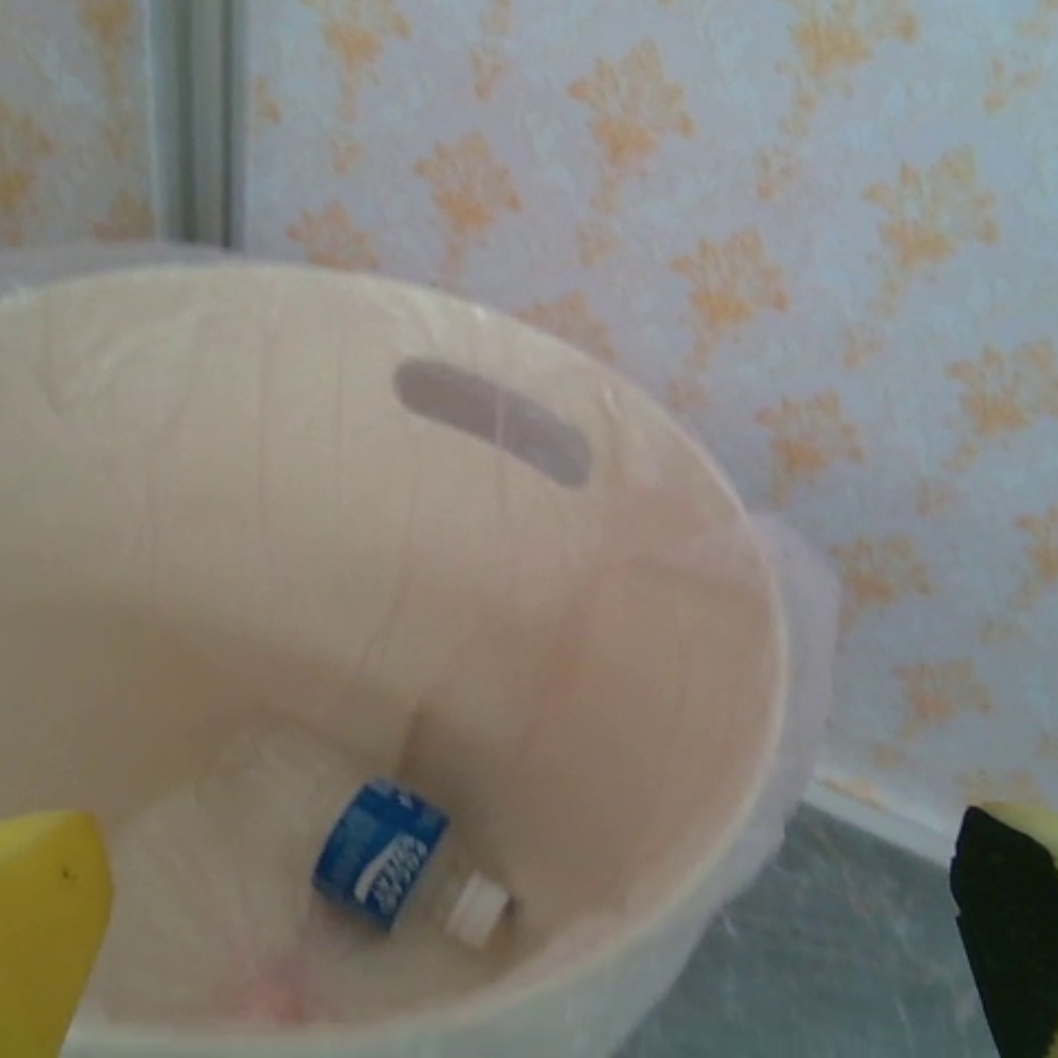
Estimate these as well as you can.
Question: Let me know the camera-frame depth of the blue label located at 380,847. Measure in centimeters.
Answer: About 41.4 centimeters.

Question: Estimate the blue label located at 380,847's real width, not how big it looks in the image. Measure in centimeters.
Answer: 4.7 centimeters

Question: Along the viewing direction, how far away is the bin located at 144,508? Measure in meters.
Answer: It's about 0.346 meters away.

